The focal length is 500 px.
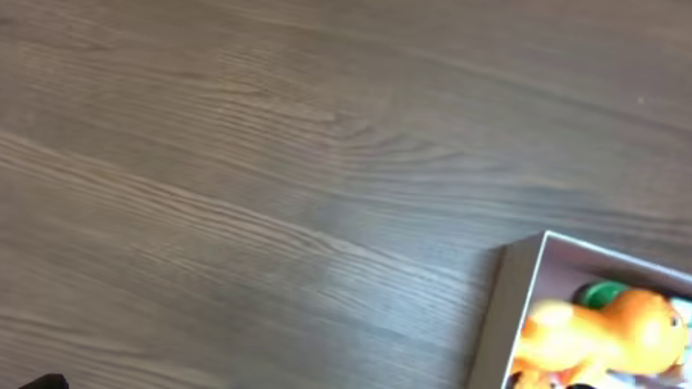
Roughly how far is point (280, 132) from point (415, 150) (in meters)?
0.139

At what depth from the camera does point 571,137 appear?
20.63 inches

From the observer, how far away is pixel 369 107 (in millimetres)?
523

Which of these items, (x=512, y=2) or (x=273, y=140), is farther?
(x=512, y=2)

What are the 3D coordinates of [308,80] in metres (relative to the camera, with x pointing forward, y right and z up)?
(0.528, -0.040, 0.119)

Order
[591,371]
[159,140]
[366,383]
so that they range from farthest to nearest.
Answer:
[159,140] → [366,383] → [591,371]

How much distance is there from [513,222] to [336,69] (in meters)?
0.240

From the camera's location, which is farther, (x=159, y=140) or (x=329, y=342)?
(x=159, y=140)

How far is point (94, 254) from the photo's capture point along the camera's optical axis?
477 millimetres

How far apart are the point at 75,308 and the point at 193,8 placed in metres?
0.336

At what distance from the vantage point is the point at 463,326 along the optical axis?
475 millimetres

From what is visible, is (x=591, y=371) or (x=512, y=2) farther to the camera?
(x=512, y=2)

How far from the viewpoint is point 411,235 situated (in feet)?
1.620

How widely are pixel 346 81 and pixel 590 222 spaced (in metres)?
0.284

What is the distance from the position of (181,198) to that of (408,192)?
0.746 feet

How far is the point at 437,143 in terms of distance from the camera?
0.517 m

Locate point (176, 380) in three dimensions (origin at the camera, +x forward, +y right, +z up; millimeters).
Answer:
(453, -161, -176)

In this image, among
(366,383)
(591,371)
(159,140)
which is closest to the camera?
(591,371)

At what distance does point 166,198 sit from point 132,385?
0.183 metres

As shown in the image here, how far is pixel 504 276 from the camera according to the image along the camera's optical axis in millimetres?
460

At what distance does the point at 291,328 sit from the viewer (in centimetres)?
46.8

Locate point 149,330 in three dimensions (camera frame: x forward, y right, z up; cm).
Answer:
(46.3, -19.0, -13.1)

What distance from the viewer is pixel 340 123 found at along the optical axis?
1.700 ft
